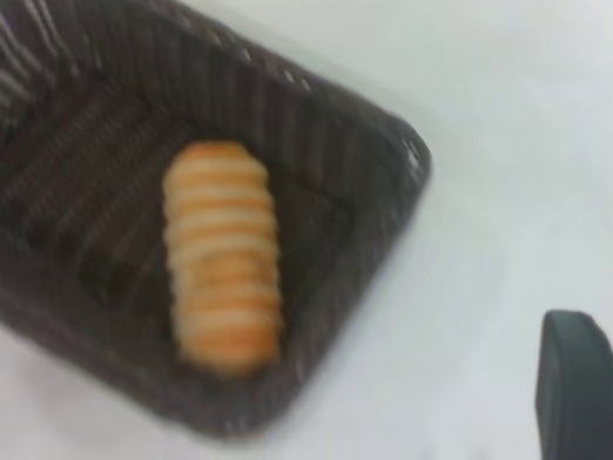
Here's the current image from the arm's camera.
**What depth does the camera see the basket at in mm?**
412 mm

**For a two-finger grasp, how wide is the bread in mm?**
63 mm

**Checking: how far is the basket at (354, 143) from the bread at (221, 250) in mm?**
96 mm

